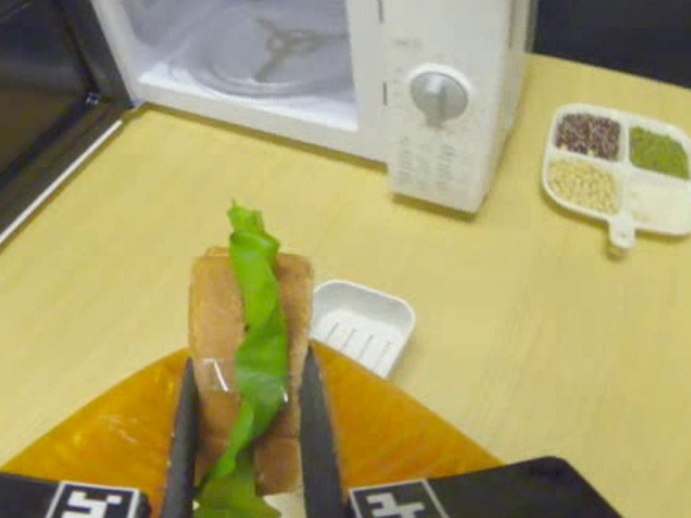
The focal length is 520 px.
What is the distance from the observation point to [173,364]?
13.7cm

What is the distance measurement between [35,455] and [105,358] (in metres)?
0.303

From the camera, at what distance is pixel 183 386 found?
123 millimetres

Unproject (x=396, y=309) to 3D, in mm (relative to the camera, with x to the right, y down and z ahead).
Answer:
(35, 39, 341)

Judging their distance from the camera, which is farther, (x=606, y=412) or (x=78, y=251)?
(x=78, y=251)

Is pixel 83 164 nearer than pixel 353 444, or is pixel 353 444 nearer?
pixel 353 444

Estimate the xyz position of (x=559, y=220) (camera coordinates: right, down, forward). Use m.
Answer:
(0.189, -0.029, 0.418)

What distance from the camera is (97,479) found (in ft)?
0.263

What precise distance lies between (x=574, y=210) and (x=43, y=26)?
1.759 feet

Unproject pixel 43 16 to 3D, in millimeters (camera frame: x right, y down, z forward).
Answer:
(-288, -259, 371)

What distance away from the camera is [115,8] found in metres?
0.424

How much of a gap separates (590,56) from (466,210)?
40.5 centimetres

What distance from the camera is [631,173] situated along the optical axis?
42.6 centimetres

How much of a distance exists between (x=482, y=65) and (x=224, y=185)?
279 mm

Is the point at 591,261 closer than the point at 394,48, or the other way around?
the point at 394,48

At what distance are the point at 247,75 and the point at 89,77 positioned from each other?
0.583 ft

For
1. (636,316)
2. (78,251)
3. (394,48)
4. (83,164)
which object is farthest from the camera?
(83,164)

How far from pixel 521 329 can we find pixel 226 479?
0.291 metres

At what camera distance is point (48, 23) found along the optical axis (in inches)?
15.01

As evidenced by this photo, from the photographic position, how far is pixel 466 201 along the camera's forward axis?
40.0 centimetres

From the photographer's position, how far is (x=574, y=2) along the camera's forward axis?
1.788ft

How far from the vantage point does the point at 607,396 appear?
32.1 cm

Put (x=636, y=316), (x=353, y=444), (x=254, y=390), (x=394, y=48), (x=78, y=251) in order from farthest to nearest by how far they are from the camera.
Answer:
(x=78, y=251), (x=636, y=316), (x=394, y=48), (x=254, y=390), (x=353, y=444)
